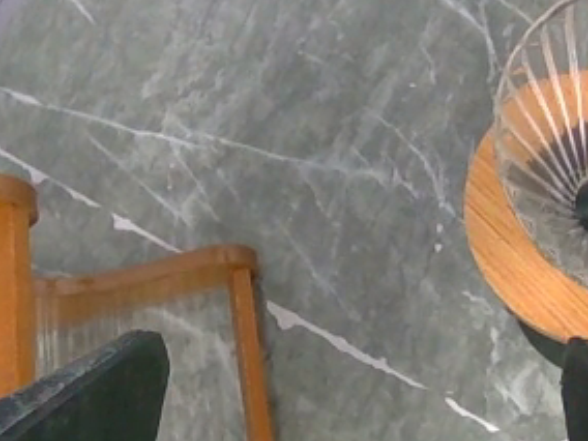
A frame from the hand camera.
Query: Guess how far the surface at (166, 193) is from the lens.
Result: 49.7 centimeters
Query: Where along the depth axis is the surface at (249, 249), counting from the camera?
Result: 44.0 centimeters
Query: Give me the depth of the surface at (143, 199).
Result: 50.1 centimeters
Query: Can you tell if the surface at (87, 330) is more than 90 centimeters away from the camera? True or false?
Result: false
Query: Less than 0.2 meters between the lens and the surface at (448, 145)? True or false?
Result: false
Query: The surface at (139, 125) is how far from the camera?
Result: 51.9 centimeters
